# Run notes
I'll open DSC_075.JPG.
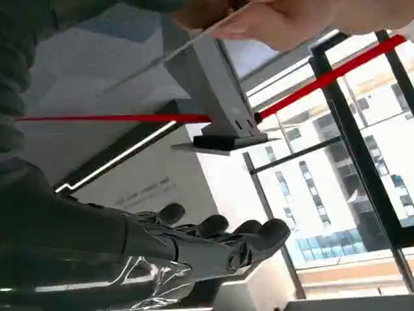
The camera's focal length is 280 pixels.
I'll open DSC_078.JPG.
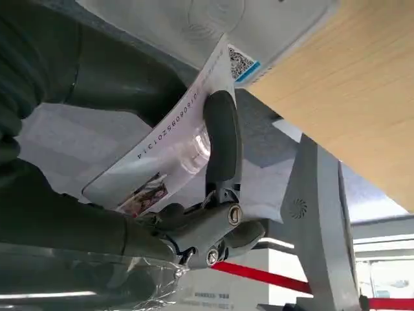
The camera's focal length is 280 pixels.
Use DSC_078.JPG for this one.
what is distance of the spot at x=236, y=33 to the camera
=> The spot at x=236, y=33 sits 0.5 feet from the camera.
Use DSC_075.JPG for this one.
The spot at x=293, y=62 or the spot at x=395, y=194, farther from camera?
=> Of the pair the spot at x=293, y=62 and the spot at x=395, y=194, the one farther out is the spot at x=293, y=62.
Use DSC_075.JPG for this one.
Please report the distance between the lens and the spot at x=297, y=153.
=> Looking through the camera, the spot at x=297, y=153 is about 12.0 feet away.
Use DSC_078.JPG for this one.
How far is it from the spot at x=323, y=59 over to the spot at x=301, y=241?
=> The Euclidean distance from the spot at x=323, y=59 to the spot at x=301, y=241 measures 3.6 feet.
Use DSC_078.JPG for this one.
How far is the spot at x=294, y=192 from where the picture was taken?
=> The distance between the camera and the spot at x=294, y=192 comes out to 4.2 feet.
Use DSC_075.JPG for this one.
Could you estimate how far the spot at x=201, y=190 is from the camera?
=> The range from the camera to the spot at x=201, y=190 is 10.3 feet.
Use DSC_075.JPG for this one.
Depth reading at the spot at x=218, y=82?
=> The spot at x=218, y=82 sits 4.2 feet from the camera.
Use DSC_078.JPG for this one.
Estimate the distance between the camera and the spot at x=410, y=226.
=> From the lens, the spot at x=410, y=226 is about 9.4 feet away.
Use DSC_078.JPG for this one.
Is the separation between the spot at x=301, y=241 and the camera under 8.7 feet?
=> Yes.
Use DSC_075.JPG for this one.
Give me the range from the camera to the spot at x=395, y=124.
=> Looking through the camera, the spot at x=395, y=124 is about 9.4 feet away.
